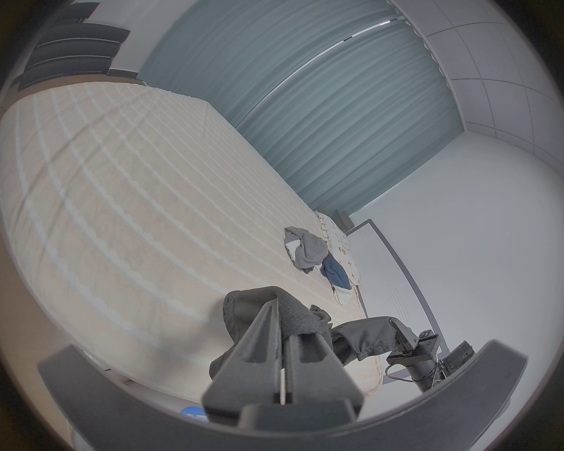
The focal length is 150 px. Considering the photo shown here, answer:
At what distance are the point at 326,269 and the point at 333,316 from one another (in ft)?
0.844

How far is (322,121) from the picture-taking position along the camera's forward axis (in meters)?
1.317

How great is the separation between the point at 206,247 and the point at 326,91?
1686 millimetres

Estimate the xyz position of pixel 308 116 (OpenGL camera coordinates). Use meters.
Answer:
(0.274, 1.074, -1.298)

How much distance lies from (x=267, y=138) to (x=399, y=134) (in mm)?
1495

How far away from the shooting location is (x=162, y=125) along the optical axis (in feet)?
1.381

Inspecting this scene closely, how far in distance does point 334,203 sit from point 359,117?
3.378 feet

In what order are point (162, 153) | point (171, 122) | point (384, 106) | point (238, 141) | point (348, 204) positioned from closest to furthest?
point (162, 153)
point (171, 122)
point (238, 141)
point (384, 106)
point (348, 204)

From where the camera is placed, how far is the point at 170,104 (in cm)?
53.7

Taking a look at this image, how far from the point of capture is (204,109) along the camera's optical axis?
2.801ft

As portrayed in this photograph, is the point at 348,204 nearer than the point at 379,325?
No

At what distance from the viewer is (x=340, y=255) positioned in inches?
42.20

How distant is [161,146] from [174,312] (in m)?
0.484

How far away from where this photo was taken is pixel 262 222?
2.036 feet

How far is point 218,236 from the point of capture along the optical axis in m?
0.396

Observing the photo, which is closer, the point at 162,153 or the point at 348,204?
the point at 162,153

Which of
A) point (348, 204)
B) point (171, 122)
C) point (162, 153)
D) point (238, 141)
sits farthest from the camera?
point (348, 204)

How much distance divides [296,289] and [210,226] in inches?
14.69

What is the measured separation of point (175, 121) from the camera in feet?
1.650

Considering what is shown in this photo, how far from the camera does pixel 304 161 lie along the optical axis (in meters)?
1.559

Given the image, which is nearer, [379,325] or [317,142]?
[379,325]

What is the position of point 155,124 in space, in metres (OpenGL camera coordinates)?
(-0.461, 0.370, -0.390)

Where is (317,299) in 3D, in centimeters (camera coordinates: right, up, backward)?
(15.4, -32.0, -60.4)
